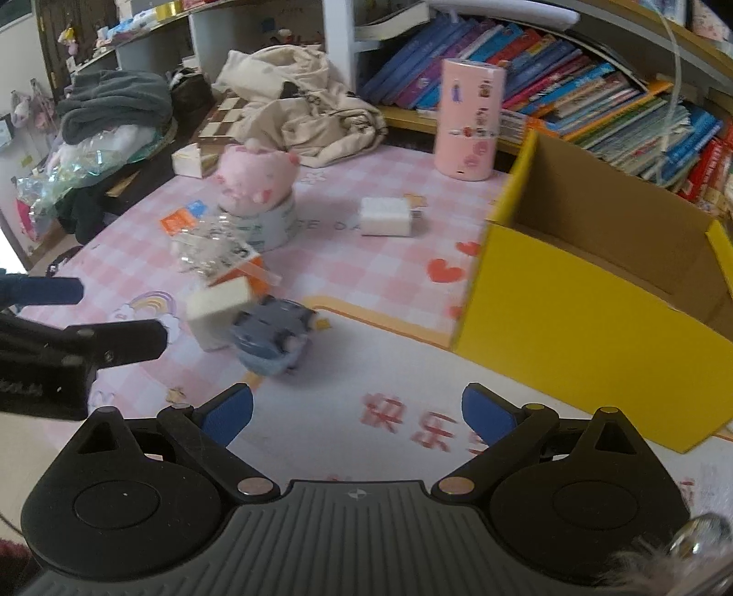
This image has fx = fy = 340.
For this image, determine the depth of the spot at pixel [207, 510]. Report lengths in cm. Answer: The spot at pixel [207, 510] sits about 5 cm away.
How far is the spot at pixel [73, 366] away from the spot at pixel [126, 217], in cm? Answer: Looks like 44 cm.
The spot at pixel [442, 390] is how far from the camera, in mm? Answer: Roughly 230 mm from the viewpoint.
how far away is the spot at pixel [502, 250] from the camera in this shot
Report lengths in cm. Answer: Looks like 17 cm.
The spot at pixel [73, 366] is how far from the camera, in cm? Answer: I'd estimate 8 cm.
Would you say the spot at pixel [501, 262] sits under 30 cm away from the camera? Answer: yep
